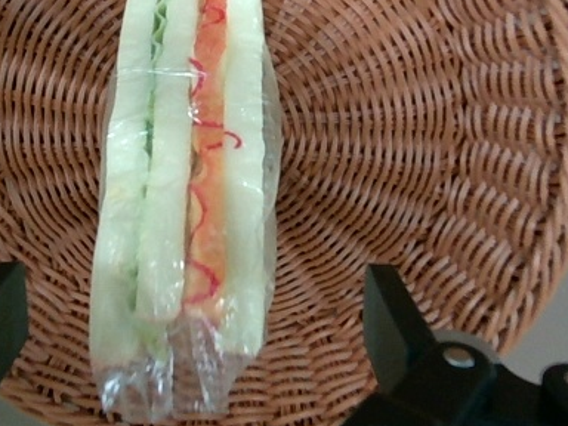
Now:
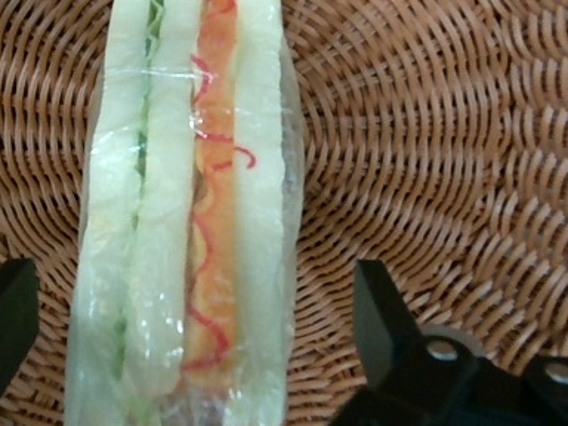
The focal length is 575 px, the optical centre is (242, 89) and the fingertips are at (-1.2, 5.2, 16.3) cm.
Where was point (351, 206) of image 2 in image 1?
[326, 191]
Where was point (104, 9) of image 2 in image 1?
[113, 20]
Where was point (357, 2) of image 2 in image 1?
[329, 14]
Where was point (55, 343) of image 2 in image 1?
[66, 315]
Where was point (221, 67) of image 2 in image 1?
[213, 67]
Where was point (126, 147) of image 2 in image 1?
[136, 131]
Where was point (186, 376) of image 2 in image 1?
[185, 307]
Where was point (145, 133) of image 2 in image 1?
[151, 121]
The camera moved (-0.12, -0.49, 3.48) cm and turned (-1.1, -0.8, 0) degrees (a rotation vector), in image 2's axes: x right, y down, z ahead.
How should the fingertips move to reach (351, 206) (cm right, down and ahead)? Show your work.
In image 1: (326, 191)
Lens distortion: small
With the camera's turn undone = (326, 191) rotated by (1.1, 0.8, 0) degrees = (334, 180)
Disparity in y = 180 - 206 = -26 px
Pixels from centre = 180 - 89 = 91 px
Depth = (focal length · move down - pixels from centre · move ahead) / disparity = (575 · (-0.49) - 91 · 3.48) / (-26) = (-281.75 - 316.68) / (-26) = -598.43 / (-26) = 23.0 cm
Right of the camera = (x - centre x) · depth / focal length = (351 - 242) · 23.0 / 575 = 4.4 cm
Down from the camera = (y - centre y) · depth / focal length = (206 - 89) · 23.0 / 575 = 4.7 cm
Offset = (right, down, depth) - fingertips = (4.4, 4.7, 23.0) - (-1.2, 5.2, 16.3) = (5.6, -0.5, 6.7) cm
Is that point where the fingertips would close? no
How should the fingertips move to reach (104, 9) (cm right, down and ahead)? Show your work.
In image 1: (113, 20)
Lens distortion: small
With the camera's turn undone = (113, 20) rotated by (1.1, 0.8, 0) degrees = (121, 9)
Disparity in x = 121 - 104 = 17 px
Pixels from centre = 121 - 242 = -121 px
Depth = (focal length · move right - pixels from centre · move ahead) / disparity = (575 · (-0.12) - (-121) · 3.48) / 17 = (-69 - (-421.08)) / 17 = 352.08 / 17 = 20.7 cm
Right of the camera = (x - centre x) · depth / focal length = (104 - 242) · 20.7 / 575 = -5.0 cm
Down from the camera = (y - centre y) · depth / focal length = (9 - 89) · 20.7 / 575 = -2.9 cm
Offset = (right, down, depth) - fingertips = (-5.0, -2.9, 20.7) - (-1.2, 5.2, 16.3) = (-3.8, -8.1, 4.4) cm
Is that point where the fingertips would close? no
